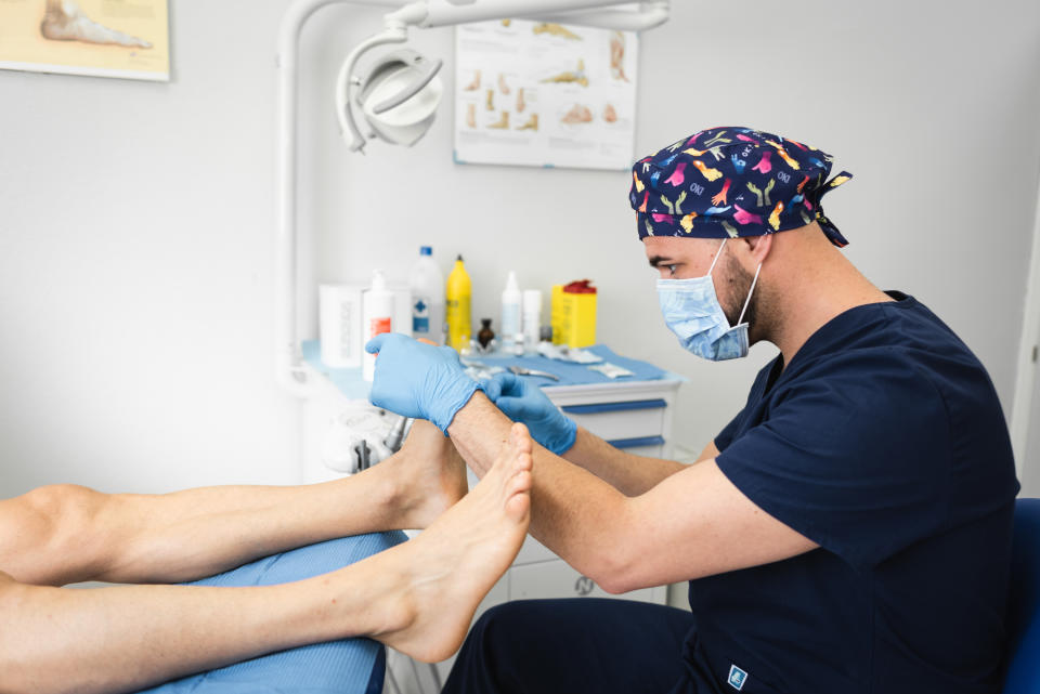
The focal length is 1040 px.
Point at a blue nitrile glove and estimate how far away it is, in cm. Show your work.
Position in the image: (418, 379)
Edges: (365, 350), (464, 404)
Size in pixels = √((464 - 365)² + (404 - 350)²) = 113 px
Actual size ≈ 13.0 cm
Distance from the camera = focal length · actual size / size in pixels = 1040 · 13.0 / 113 = 119.6 cm
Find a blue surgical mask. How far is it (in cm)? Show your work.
Position in the image: (703, 316)
Edges: (673, 279), (738, 357)
Size in pixels = √((738 - 673)² + (357 - 279)²) = 102 px
Actual size ≈ 11.9 cm
Distance from the camera = focal length · actual size / size in pixels = 1040 · 11.9 / 102 = 121.3 cm
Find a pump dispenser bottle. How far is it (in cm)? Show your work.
Position in the image: (375, 317)
Edges: (367, 380), (380, 270)
Size in pixels = √((380 - 367)² + (380 - 270)²) = 111 px
Actual size ≈ 18.0 cm
Distance from the camera = focal length · actual size / size in pixels = 1040 · 18.0 / 111 = 168.6 cm
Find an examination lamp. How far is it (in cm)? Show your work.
Position in the image: (390, 99)
Edges: (339, 121), (442, 64)
Size in pixels = √((442 - 339)² + (121 - 64)²) = 118 px
Actual size ≈ 18.3 cm
Distance from the camera = focal length · actual size / size in pixels = 1040 · 18.3 / 118 = 161.3 cm
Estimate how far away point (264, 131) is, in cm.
183.1
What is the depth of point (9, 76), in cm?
166.4
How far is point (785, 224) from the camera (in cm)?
112.7
